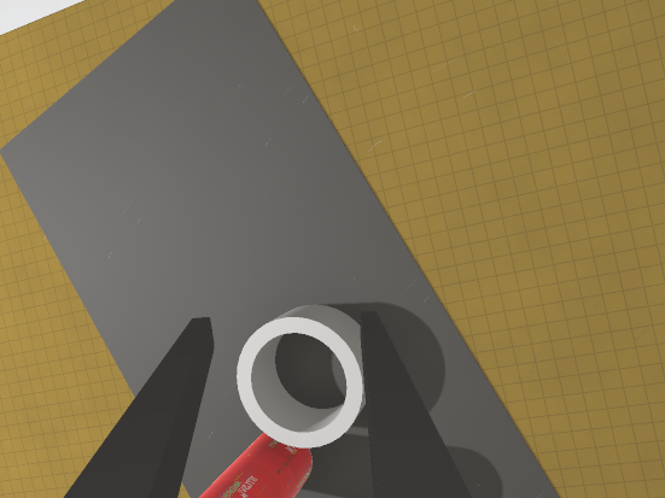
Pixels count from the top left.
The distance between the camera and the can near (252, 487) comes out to 39.8 cm.
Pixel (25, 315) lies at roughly 56.1 cm from the camera.
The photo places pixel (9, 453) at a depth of 58.4 cm.
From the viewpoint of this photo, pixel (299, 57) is 45.6 cm away.
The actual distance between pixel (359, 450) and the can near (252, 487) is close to 10.7 cm.
